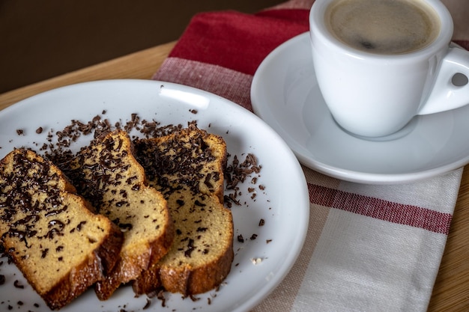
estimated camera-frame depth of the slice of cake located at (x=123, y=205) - 19.3 in
